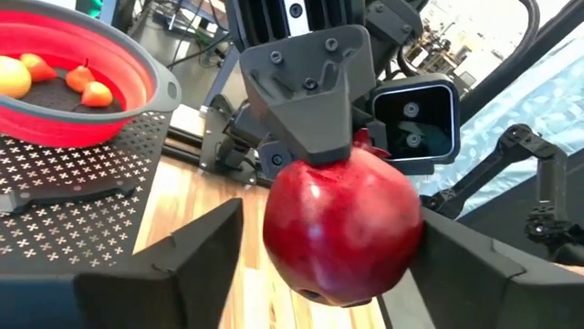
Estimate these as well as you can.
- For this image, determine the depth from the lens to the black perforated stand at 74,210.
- 11.5 in.
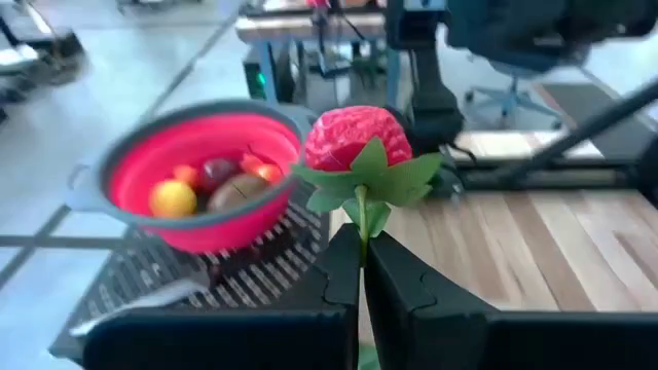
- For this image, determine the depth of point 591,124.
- 18.9 in.
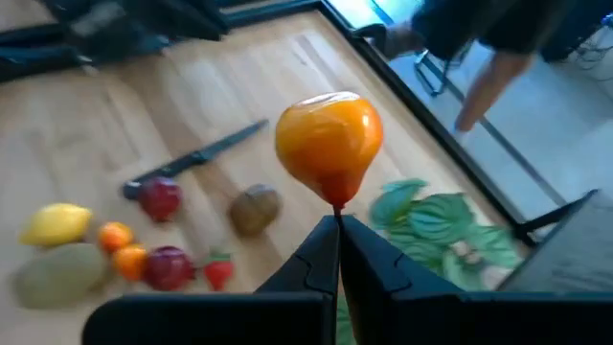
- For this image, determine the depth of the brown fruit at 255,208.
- 13.7 in.
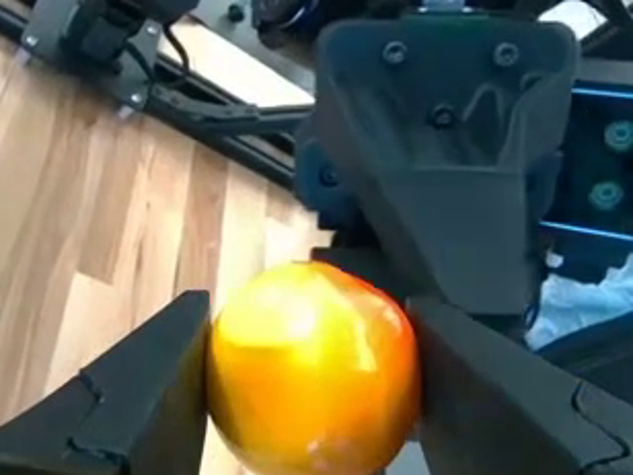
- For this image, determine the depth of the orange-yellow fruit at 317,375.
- 3.4 in.
